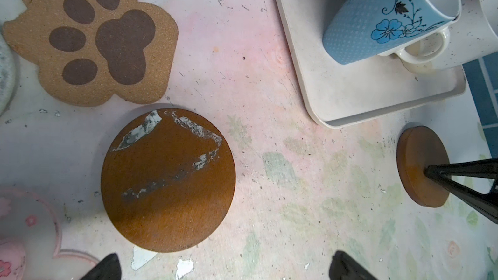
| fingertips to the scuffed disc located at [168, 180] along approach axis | 82 millimetres. |
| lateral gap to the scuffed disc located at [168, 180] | 45 millimetres to the left. |
